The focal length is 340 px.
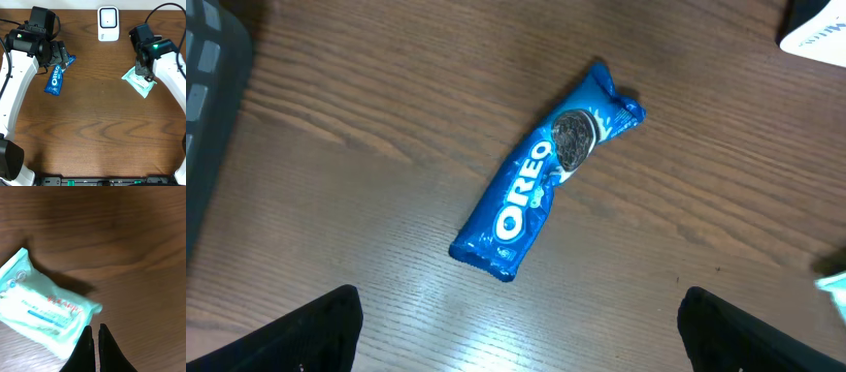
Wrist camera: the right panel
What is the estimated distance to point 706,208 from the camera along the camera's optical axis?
299 millimetres

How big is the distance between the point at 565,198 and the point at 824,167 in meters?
0.237

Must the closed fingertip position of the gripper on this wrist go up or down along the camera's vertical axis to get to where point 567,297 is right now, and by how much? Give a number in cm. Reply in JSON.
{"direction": "down", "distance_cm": 6.6}

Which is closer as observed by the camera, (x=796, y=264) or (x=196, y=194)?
(x=196, y=194)

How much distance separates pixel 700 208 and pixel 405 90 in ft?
0.920

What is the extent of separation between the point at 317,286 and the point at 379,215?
0.086m

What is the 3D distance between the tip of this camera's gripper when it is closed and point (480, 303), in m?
0.221

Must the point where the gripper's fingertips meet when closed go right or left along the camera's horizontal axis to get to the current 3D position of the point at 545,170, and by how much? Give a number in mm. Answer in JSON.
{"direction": "right", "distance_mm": 22}

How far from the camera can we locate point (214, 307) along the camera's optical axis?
0.975 ft

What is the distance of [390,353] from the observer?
0.303 metres

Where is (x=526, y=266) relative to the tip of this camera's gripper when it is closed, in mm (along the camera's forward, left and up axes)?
(205, -8, -37)

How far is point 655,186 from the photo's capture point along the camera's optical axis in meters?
0.297

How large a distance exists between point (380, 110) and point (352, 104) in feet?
0.081

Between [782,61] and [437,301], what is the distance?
0.373 m

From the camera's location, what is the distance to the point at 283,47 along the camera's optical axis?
0.284 metres

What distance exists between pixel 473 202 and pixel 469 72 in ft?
0.369

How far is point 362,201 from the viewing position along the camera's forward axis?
0.294 m

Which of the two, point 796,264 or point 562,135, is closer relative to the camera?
point 562,135

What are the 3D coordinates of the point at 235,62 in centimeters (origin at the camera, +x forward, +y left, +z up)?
(25.9, 22.2, 9.7)

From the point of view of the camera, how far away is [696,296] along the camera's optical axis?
0.088 m

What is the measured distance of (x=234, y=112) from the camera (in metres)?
0.282

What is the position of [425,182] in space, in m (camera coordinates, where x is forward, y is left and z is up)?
(0.294, 0.083, 0.004)

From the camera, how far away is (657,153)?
0.296 m

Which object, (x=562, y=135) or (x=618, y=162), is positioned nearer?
(x=562, y=135)

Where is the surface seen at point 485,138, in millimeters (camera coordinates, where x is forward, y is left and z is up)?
(292, 29, 42)
